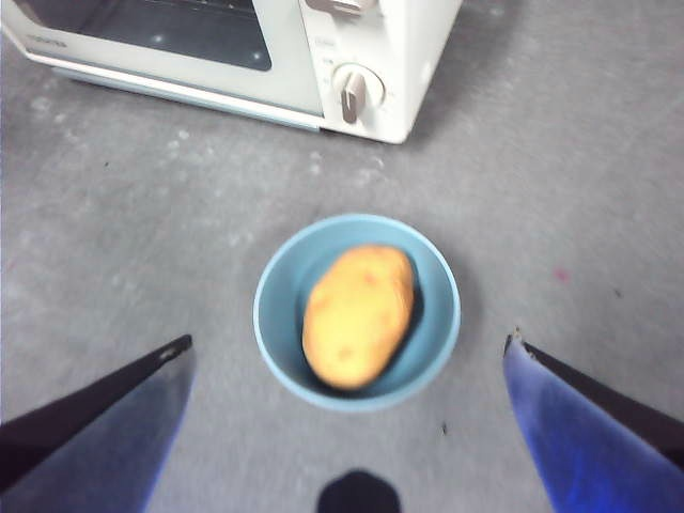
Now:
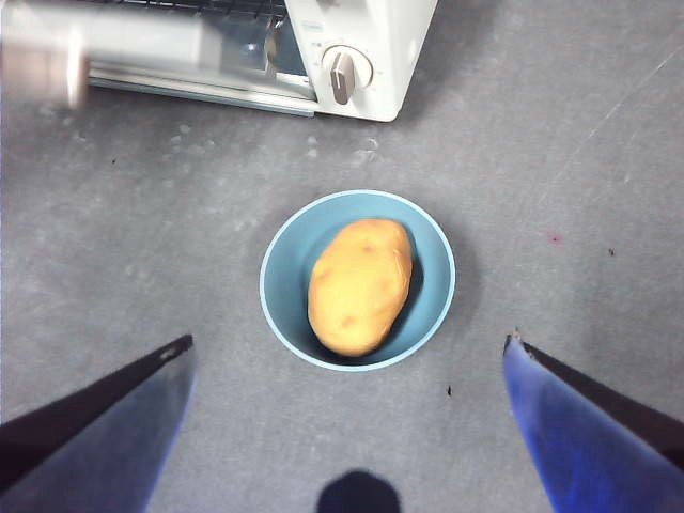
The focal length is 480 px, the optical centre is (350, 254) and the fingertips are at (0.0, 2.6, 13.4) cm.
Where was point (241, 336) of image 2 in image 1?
[230, 357]
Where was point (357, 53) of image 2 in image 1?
[370, 73]
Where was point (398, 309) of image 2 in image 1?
[397, 342]
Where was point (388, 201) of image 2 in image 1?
[392, 228]
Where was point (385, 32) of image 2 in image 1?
[401, 54]
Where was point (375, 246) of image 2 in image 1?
[377, 276]
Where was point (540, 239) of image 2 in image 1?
[545, 275]
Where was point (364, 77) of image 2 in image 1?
[375, 97]
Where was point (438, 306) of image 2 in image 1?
[438, 341]
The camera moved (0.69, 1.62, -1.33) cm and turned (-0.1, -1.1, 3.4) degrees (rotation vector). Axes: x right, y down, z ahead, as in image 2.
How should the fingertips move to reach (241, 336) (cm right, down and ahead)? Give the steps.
Same point in image 1: (230, 357)
Lens distortion: small
With the camera's turn undone = (230, 357) rotated by (0.1, 1.1, -3.4) degrees = (246, 362)
Shift in y = 362 - 336 = 26 px
Pixels from centre = 362 - 254 = 108 px
Depth = (focal length × move down - pixels from centre × move ahead) / shift = (480 × 1.62 - 108 × (-1.33)) / 26 = (777.6 - (-143.64)) / 26 = 921.24 / 26 = 35.4 cm
Right of the camera = (x - centre x) × depth / focal length = (241 - 350) × 35.4 / 480 = -8.0 cm
Down from the camera = (y - centre y) × depth / focal length = (336 - 254) × 35.4 / 480 = 6.0 cm
Offset = (right, down, depth) - fingertips = (-8.0, 6.0, 35.4) - (0.0, 2.6, 13.4) = (-8.0, 3.4, 22.0) cm
If I closed now, would that point be between the fingertips? no
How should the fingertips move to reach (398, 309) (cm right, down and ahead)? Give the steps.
Same point in image 1: (397, 342)
Lens distortion: small
With the camera's turn undone = (397, 342) rotated by (0.1, 1.1, -3.4) degrees = (411, 338)
Shift in y = 338 - 309 = 29 px
Pixels from centre = 338 - 254 = 84 px
Depth = (focal length × move down - pixels from centre × move ahead) / shift = (480 × 1.62 - 84 × (-1.33)) / 29 = (777.6 - (-111.72)) / 29 = 889.32 / 29 = 30.7 cm
Right of the camera = (x - centre x) × depth / focal length = (398 - 350) × 30.7 / 480 = 3.1 cm
Down from the camera = (y - centre y) × depth / focal length = (309 - 254) × 30.7 / 480 = 3.5 cm
Offset = (right, down, depth) - fingertips = (3.1, 3.5, 30.7) - (0.0, 2.6, 13.4) = (3.1, 0.9, 17.3) cm
If I closed now, would that point be between the fingertips? no
